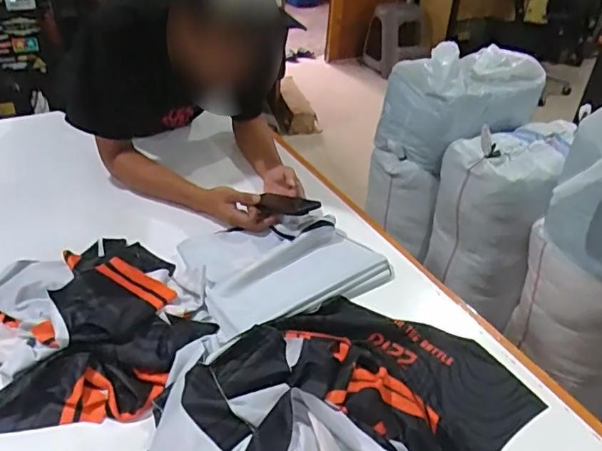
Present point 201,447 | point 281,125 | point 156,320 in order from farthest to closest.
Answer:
point 281,125 > point 156,320 > point 201,447

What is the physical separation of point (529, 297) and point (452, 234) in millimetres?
271

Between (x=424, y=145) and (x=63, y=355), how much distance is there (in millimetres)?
1125

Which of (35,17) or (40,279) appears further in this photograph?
(35,17)

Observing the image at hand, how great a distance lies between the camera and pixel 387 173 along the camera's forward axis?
5.334 feet

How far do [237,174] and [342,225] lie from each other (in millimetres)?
282

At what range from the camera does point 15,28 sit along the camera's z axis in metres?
2.415

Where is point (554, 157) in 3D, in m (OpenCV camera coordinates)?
(0.659, -0.177, 1.395)

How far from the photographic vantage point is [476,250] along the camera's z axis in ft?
4.786

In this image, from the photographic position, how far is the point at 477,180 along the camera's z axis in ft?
4.635

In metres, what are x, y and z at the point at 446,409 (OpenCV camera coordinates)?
(0.200, 0.252, 0.737)

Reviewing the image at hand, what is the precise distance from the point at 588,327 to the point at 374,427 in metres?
0.898

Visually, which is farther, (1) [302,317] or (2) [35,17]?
(2) [35,17]

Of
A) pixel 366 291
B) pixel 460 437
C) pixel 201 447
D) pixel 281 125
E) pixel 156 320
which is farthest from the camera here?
pixel 281 125

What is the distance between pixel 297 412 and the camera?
0.614 meters

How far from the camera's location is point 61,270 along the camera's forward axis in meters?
0.862

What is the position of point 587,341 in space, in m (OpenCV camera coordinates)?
(0.708, 0.286, 1.325)

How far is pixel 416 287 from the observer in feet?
3.090

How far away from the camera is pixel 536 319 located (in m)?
1.411

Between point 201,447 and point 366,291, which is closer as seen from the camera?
point 201,447

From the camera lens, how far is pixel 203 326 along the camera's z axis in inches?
32.81

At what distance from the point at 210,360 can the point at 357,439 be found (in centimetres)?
21.4

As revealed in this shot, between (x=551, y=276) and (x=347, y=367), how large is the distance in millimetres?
835
